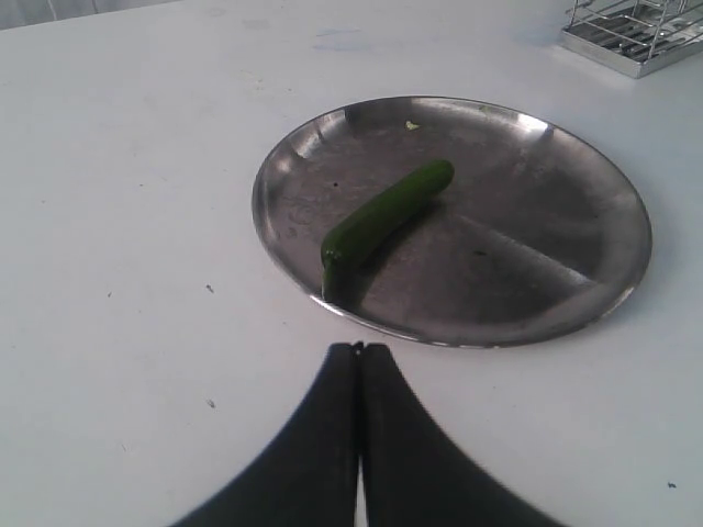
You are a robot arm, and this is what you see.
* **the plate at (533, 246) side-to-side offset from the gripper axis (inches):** right: 4
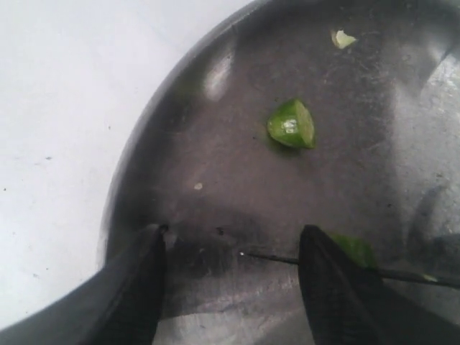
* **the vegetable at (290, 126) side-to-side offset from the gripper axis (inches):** right: 1
